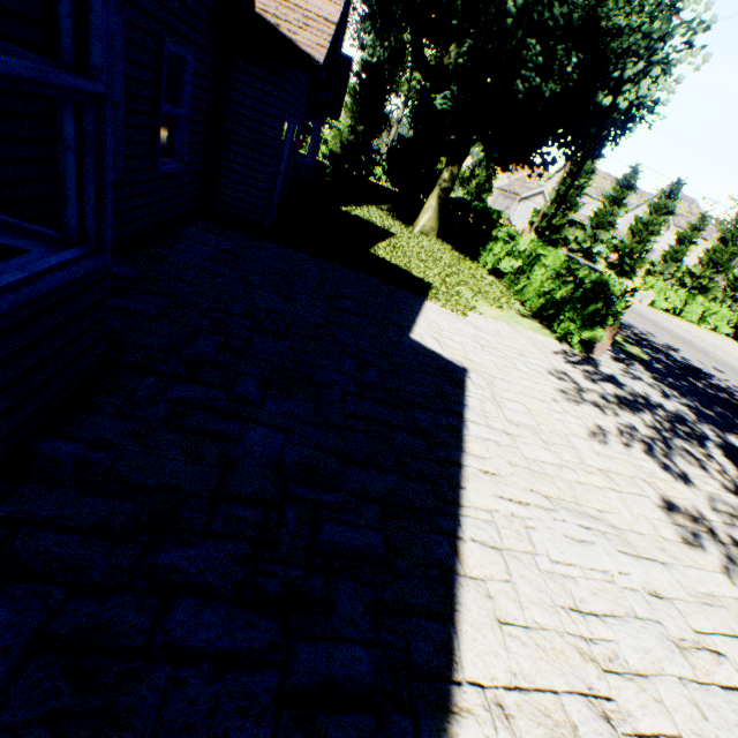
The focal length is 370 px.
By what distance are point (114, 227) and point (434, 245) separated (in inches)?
521

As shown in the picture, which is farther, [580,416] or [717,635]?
[580,416]

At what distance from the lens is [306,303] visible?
5.81 m

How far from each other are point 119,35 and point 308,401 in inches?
168

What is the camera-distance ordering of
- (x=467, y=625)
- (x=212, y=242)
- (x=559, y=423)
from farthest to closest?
(x=212, y=242) > (x=559, y=423) > (x=467, y=625)

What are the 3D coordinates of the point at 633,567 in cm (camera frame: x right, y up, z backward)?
(243, -182, -338)

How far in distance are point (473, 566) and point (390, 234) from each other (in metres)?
12.9

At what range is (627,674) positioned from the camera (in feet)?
8.18

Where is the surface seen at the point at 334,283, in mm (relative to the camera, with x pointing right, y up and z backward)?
(-658, 1661, -7133)

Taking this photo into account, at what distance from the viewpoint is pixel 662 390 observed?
881 centimetres

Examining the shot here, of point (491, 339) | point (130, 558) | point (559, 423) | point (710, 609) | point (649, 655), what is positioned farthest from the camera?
point (491, 339)

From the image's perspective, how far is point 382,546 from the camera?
2654 mm

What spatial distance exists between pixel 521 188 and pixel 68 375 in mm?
68856

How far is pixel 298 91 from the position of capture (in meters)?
8.34

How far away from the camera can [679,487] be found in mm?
5047

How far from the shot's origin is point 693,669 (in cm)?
271

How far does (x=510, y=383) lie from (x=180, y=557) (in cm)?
523

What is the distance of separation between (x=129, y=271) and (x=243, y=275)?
1.61 metres

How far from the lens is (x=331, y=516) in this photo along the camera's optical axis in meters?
2.71

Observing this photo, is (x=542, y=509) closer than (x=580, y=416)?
Yes

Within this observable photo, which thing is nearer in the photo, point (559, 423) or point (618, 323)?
point (559, 423)

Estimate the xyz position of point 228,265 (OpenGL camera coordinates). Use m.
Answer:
(-2.28, 1.68, -6.00)

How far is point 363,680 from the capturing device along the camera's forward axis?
1939mm
